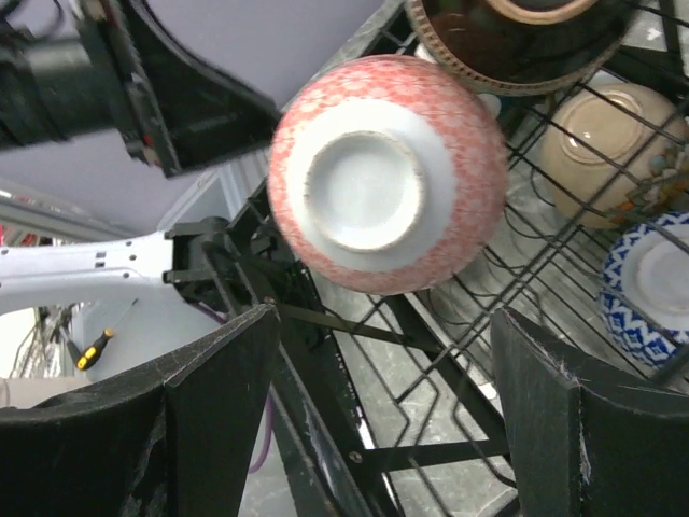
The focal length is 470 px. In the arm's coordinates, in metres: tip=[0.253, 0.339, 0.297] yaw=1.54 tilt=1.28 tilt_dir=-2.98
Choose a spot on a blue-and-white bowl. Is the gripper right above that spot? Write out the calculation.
Blue-and-white bowl: pixel (664, 282)
Spot straight below the gripper: (590, 384)
Offset right in the image ≈ 0.069 m
Offset up in the image ≈ 0.052 m
Image right, in the arm's axes = (cos(yaw), sin(yaw)) = (cos(1.54), sin(1.54)) = (0.031, 1.000)
Image up, in the arm's axes = (-sin(yaw), cos(yaw)) = (-1.000, 0.031)
Move = offset right * image right + offset up * image up = 0.069 * (0.031, 1.000) + 0.052 * (-1.000, 0.031) = (-0.050, 0.071) m
Target = tip + move = (0.253, 0.339) + (-0.050, 0.071) = (0.203, 0.410) m
Distance to move = sqrt((-0.050)^2 + 0.071^2) = 0.087 m
Lined up (within 0.02 m)? 0.087 >= 0.02, so no
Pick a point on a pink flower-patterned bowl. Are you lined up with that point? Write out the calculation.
Pink flower-patterned bowl: pixel (389, 175)
Spot straight below the gripper: (590, 384)
Offset right in the image ≈ -0.006 m
Offset up in the image ≈ 0.057 m
Image right, in the arm's axes = (cos(yaw), sin(yaw)) = (cos(1.54), sin(1.54)) = (0.031, 1.000)
Image up, in the arm's axes = (-sin(yaw), cos(yaw)) = (-1.000, 0.031)
Move = offset right * image right + offset up * image up = -0.006 * (0.031, 1.000) + 0.057 * (-1.000, 0.031) = (-0.057, -0.004) m
Target = tip + move = (0.253, 0.339) + (-0.057, -0.004) = (0.196, 0.335) m
Distance to move = sqrt((-0.057)^2 + (-0.004)^2) = 0.057 m
Lined up (within 0.02 m)? 0.057 >= 0.02, so no
